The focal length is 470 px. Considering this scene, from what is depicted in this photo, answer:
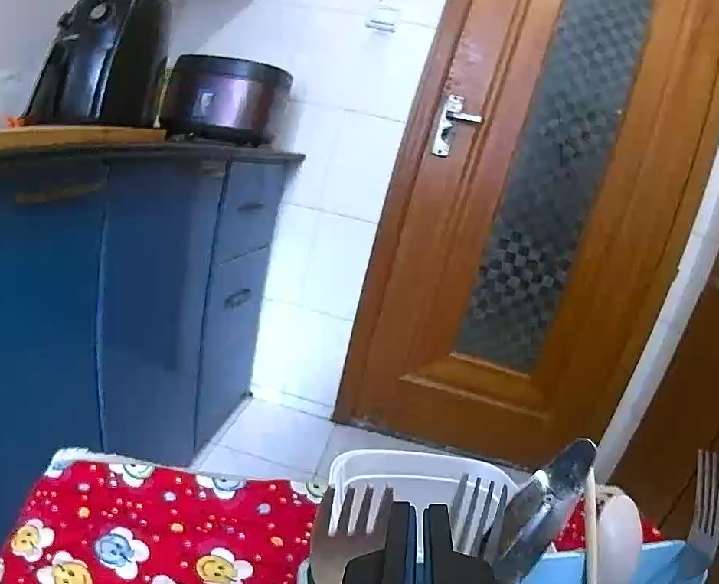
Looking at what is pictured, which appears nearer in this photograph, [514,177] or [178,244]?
[178,244]

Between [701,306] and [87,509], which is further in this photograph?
[701,306]

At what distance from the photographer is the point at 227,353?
48.22 inches

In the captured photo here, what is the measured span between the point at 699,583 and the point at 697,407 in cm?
101.7

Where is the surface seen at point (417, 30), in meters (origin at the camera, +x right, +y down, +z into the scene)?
(0.131, -0.740, 1.170)

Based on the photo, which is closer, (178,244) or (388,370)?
(178,244)

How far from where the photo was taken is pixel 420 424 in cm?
143.5

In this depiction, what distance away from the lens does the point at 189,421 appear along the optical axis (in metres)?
1.058

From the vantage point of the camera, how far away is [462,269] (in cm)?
131.0

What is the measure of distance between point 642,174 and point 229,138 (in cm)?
108.3

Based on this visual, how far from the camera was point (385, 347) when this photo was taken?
1.398m

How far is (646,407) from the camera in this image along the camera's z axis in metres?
1.212

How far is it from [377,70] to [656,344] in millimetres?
1143

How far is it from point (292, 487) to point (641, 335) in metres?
1.268

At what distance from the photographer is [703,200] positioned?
1.113 m

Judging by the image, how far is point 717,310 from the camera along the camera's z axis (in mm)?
964

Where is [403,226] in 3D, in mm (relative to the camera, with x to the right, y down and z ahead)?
(119, -184, 1304)

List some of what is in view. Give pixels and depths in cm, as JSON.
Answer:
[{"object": "knife", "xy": [547, 505], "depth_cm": 13.7}, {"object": "white spoon", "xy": [621, 550], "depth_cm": 15.4}]
